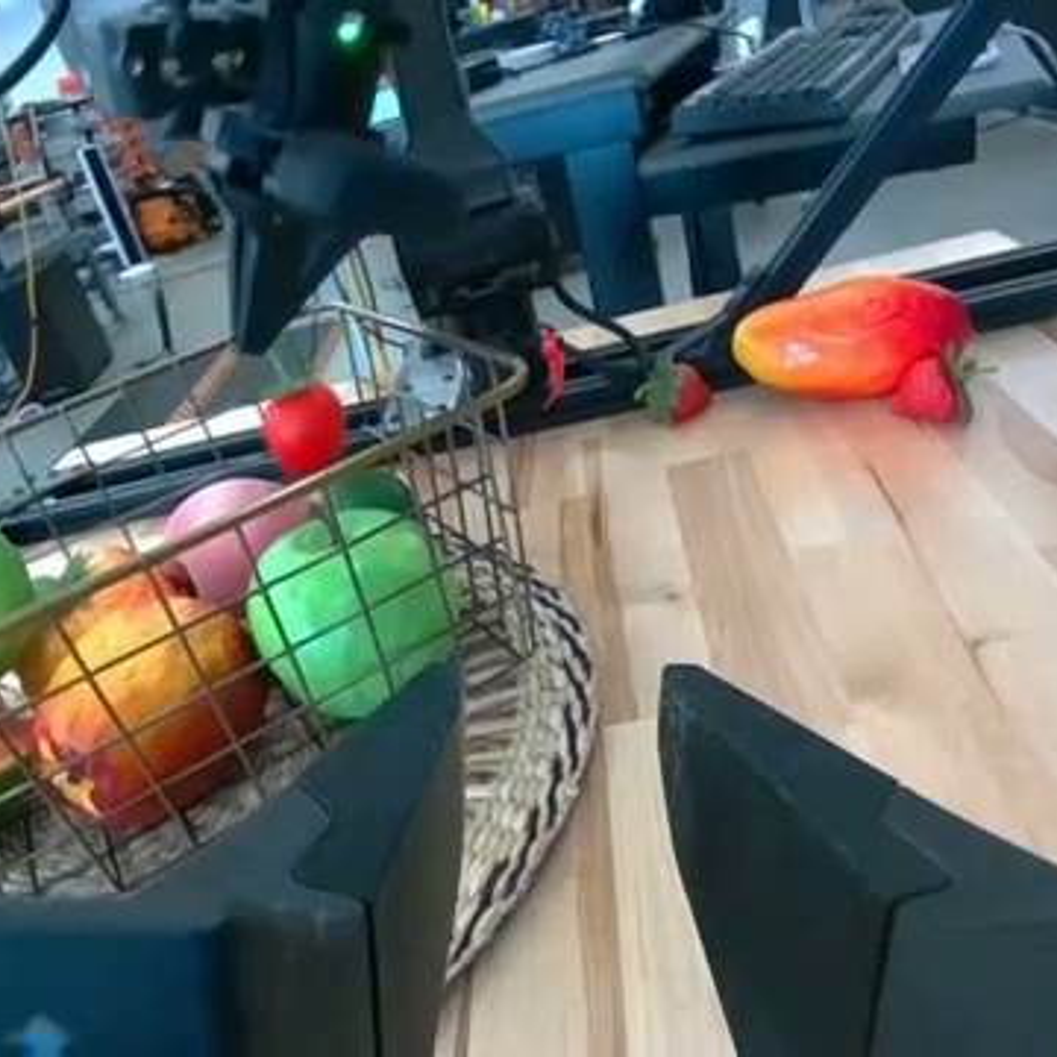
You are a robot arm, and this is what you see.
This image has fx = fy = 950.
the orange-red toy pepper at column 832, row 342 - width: 6.3 centimeters
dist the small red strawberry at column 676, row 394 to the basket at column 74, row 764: 37.2 centimeters
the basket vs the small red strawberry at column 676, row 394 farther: the small red strawberry
